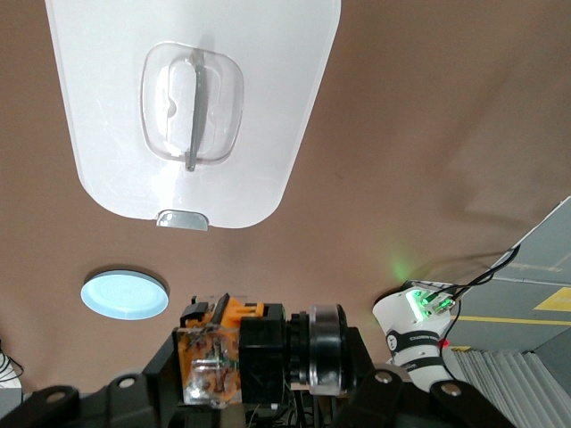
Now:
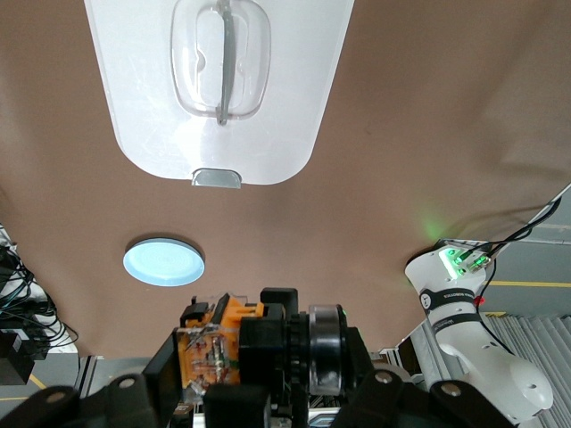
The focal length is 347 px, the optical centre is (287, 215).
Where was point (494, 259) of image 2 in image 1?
[459, 301]
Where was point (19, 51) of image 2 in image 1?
out of view
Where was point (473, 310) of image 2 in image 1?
[436, 353]
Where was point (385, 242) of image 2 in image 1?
[354, 282]
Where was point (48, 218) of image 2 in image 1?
[0, 246]
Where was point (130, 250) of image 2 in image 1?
[89, 281]
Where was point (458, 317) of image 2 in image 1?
[421, 361]
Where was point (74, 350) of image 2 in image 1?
[18, 386]
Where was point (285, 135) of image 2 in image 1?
[255, 181]
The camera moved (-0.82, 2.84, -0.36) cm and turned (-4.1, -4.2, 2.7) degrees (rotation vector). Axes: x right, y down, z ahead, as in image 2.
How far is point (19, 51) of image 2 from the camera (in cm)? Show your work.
Same point in image 1: out of view, so can't triangulate
Depth by eye ≈ 46.1 cm
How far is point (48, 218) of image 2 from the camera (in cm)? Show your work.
Same point in image 1: (0, 246)
Lens distortion: small
Without the rotation = (0, 246) rotated by (4.1, 4.2, -2.7) degrees = (43, 232)
Disparity in y = 232 − 218 = 14 px
Pixels from centre = 232 − 215 = 17 px
Depth = (focal length × move down − pixels from centre × move ahead) / disparity = (347 × 2.84 − 17 × (-0.36)) / 14 = (985.48 − (-6.12)) / 14 = 991.6 / 14 = 70.8 cm
